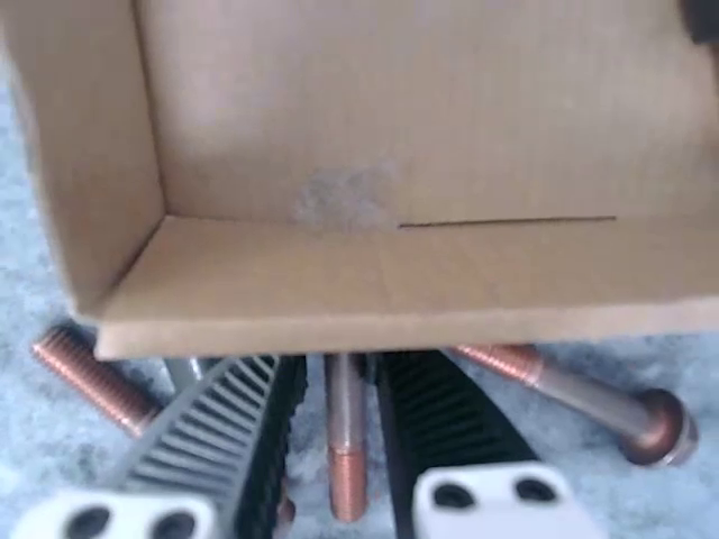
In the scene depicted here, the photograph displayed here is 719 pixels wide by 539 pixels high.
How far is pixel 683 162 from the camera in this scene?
0.112 metres

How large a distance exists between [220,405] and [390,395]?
0.109 feet

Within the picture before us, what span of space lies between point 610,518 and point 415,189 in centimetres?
11.8

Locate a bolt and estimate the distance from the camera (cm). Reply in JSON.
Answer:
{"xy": [346, 450], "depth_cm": 12.4}

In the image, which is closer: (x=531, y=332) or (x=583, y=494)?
(x=531, y=332)

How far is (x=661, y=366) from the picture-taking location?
0.132m

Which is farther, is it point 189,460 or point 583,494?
point 583,494

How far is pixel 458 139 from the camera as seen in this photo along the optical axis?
0.357 ft

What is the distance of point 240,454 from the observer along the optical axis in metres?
0.088

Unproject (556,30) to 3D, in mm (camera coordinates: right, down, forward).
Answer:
(41, -48, 102)

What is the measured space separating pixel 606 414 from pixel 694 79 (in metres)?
0.080

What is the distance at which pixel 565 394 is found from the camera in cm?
12.7

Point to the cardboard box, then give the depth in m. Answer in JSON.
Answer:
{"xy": [271, 291], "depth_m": 0.087}

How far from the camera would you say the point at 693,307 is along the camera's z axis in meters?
0.085

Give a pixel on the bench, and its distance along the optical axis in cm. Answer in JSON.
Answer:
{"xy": [21, 291], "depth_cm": 11.9}

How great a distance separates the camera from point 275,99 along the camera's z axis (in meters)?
0.104

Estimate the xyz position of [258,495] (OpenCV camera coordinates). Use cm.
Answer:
(-1.6, 3.9, 8.9)

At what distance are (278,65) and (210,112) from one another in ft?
0.055

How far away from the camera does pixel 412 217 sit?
114 mm
